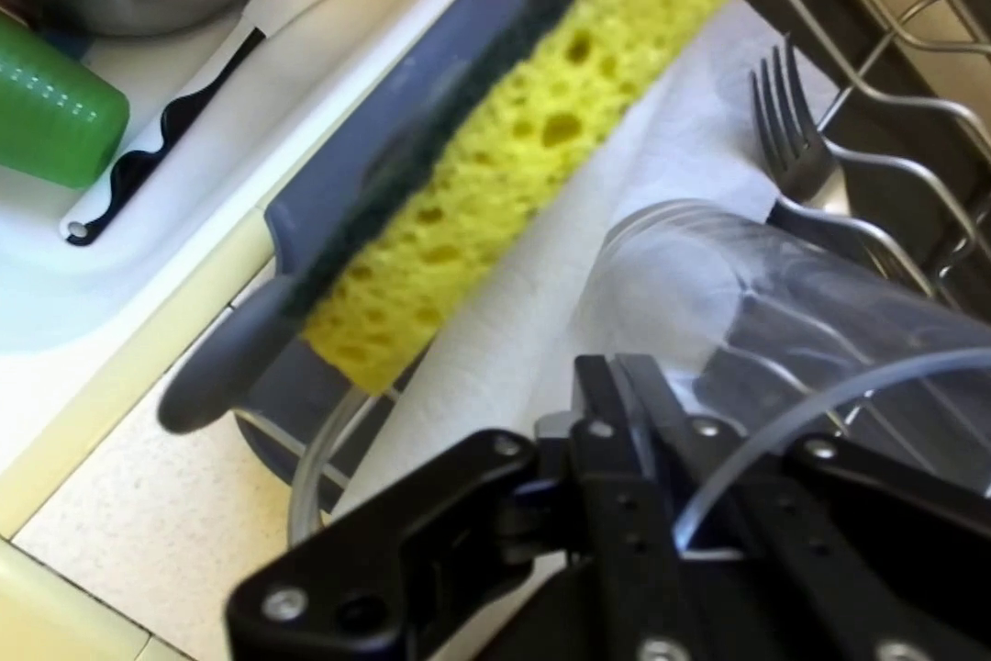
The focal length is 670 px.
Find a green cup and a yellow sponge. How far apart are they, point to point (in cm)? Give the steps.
Green cup: at (6, 102), depth ≈ 32.4 cm
Yellow sponge: at (545, 117), depth ≈ 9.2 cm
Gap across the image ≈ 25.3 cm
Depth gap = 32.4 - 9.2 = 23.2 cm
Total distance = √(gap across the image² + depth gap²) = √(25.3² + 23.2²) = 34.3 cm
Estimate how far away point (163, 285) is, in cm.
27.1
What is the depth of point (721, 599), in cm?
8.8
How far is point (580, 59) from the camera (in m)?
0.09
